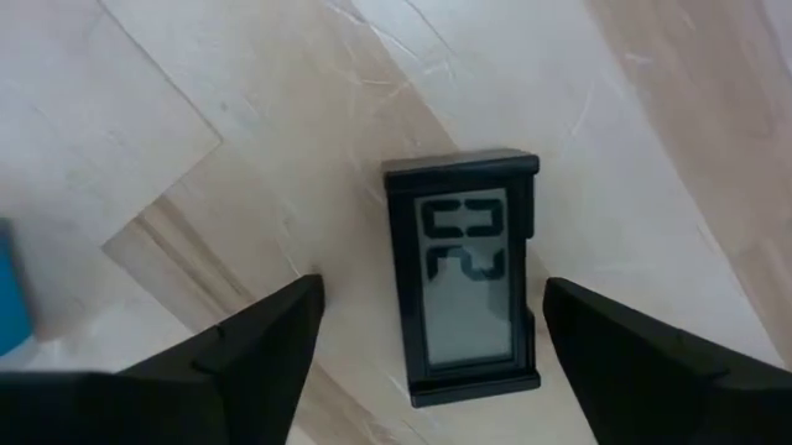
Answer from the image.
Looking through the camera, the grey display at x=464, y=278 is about 3.8 inches away.
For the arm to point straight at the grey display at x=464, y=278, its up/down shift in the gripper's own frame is 0.4 inches up.
